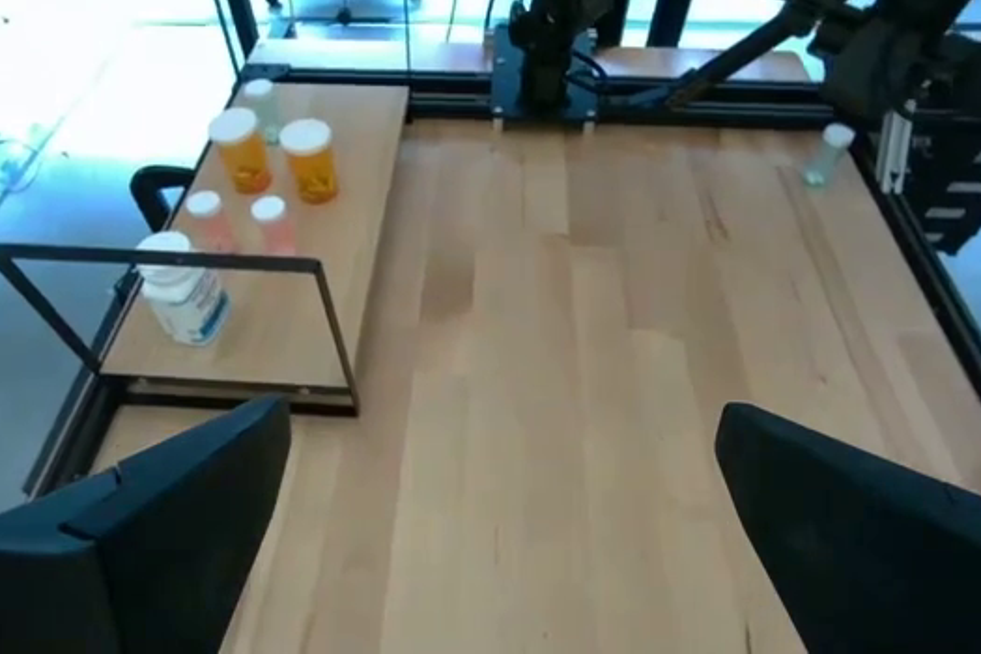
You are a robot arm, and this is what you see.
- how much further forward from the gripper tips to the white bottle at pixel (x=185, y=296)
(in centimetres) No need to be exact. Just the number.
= 32
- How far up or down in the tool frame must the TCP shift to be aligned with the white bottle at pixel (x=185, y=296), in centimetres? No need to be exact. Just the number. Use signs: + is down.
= 8
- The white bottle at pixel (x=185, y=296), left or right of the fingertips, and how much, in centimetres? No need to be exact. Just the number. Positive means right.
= -20
